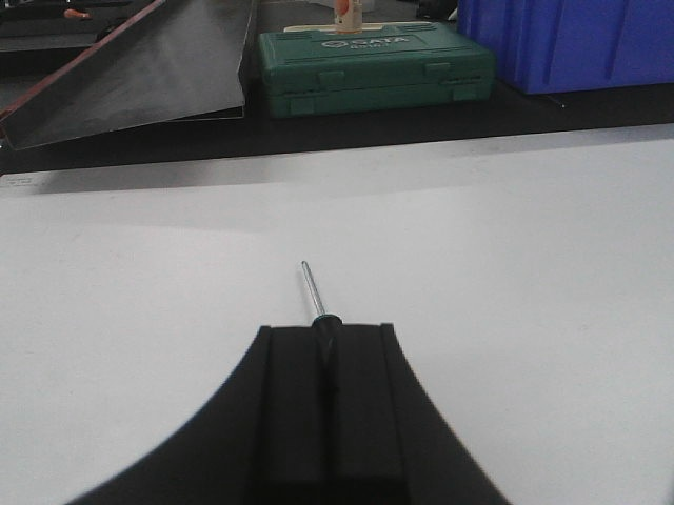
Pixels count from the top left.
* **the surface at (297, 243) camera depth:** 542 mm
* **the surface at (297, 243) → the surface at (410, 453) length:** 471 mm
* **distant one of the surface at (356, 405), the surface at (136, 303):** the surface at (136, 303)
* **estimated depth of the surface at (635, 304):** 436 mm
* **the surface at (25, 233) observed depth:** 581 mm
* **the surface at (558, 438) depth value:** 328 mm
